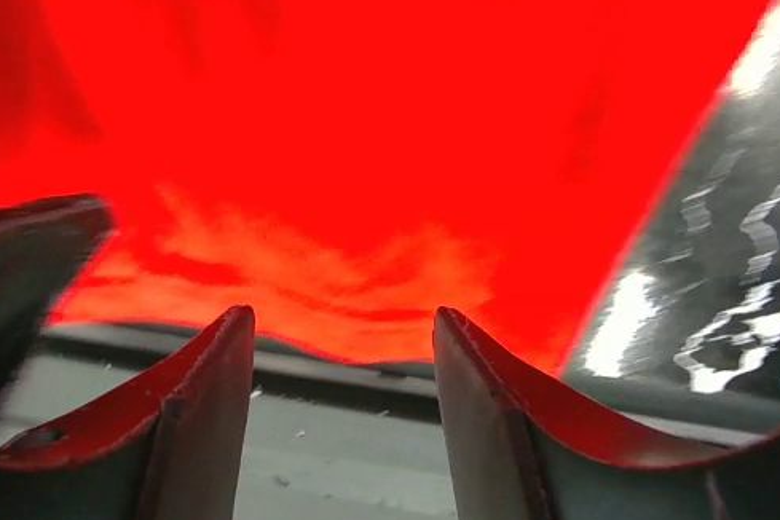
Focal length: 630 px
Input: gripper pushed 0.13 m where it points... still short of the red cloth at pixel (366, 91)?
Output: nope
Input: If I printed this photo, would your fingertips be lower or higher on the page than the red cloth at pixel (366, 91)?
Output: lower
